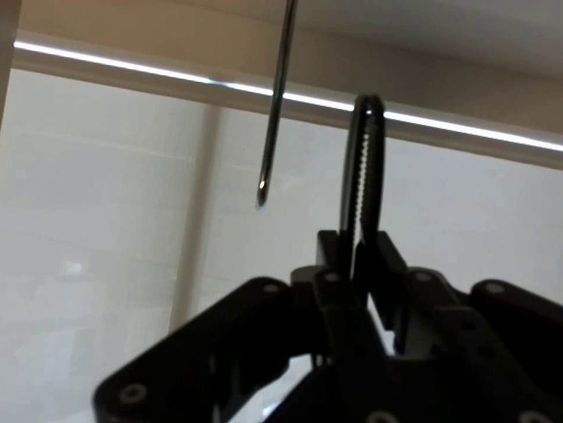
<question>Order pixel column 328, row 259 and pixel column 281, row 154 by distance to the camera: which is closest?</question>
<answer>Pixel column 328, row 259</answer>
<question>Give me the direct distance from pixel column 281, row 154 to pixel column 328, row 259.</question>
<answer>76.1 cm</answer>
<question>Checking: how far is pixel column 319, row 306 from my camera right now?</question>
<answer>11.1 cm</answer>
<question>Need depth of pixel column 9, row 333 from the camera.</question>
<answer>84.9 cm</answer>
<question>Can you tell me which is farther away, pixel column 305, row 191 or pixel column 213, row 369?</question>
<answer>Pixel column 305, row 191</answer>
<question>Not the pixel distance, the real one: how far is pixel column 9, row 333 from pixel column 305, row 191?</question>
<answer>66.1 cm</answer>
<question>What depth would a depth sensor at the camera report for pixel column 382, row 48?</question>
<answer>81.1 cm</answer>
